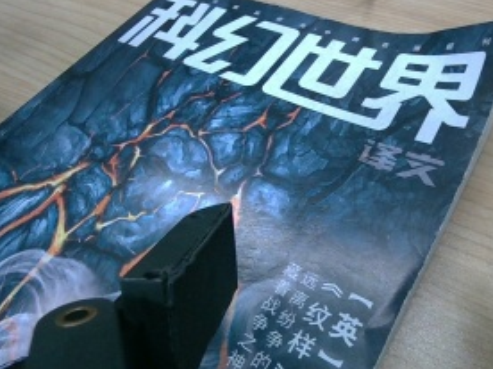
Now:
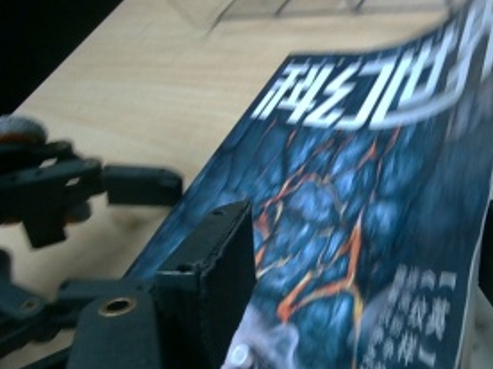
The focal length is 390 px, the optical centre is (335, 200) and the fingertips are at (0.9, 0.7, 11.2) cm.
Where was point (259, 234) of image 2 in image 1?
[107, 178]
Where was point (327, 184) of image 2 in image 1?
[203, 137]
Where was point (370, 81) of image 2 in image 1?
[269, 39]
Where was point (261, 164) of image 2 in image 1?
[121, 99]
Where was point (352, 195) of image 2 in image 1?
[233, 159]
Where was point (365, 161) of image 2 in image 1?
[253, 125]
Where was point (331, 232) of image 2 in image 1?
[202, 193]
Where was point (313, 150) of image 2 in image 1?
[189, 96]
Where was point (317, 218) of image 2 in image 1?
[185, 173]
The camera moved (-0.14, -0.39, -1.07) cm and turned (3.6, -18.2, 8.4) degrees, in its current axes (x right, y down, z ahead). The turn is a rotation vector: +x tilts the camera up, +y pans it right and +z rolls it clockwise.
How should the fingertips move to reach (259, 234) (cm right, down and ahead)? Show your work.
In image 1: (107, 178)
Lens distortion: small
With the camera's turn undone = (107, 178) rotated by (-3.6, 18.2, -8.4) degrees = (252, 225)
Disparity in y = 225 - 234 = -9 px, too small to triangulate
Depth ≈ 17.2 cm
Right of the camera = (x - centre x) * depth / focal length = (259 - 335) * 17.2 / 390 = -3.4 cm
Down from the camera = (y - centre y) * depth / focal length = (234 - 200) * 17.2 / 390 = 1.5 cm
Offset = (right, down, depth) - fingertips = (-3.4, 1.5, 17.2) - (0.9, 0.7, 11.2) = (-4.3, 0.8, 6.0) cm
Is that point where the fingertips would close? no
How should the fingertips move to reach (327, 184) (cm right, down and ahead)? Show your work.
In image 1: (203, 137)
Lens distortion: small
With the camera's turn undone = (203, 137) rotated by (-3.6, 18.2, -8.4) degrees = (326, 175)
Disparity in y = 175 - 184 = -9 px, too small to triangulate
Depth ≈ 17.0 cm
Right of the camera = (x - centre x) * depth / focal length = (327 - 335) * 17.0 / 390 = -0.3 cm
Down from the camera = (y - centre y) * depth / focal length = (184 - 200) * 17.0 / 390 = -0.7 cm
Offset = (right, down, depth) - fingertips = (-0.3, -0.7, 17.0) - (0.9, 0.7, 11.2) = (-1.2, -1.4, 5.8) cm
Is that point where the fingertips would close? no
